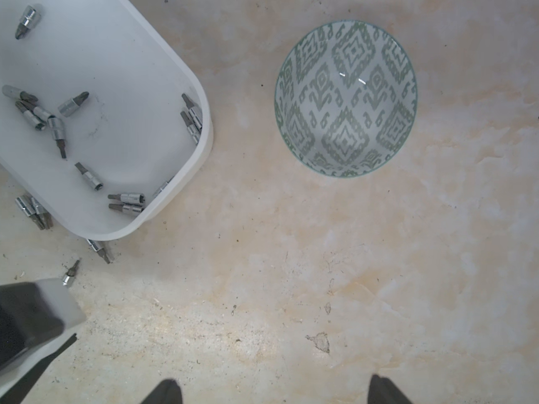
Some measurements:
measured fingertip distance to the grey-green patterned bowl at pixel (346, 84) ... 10.2 inches
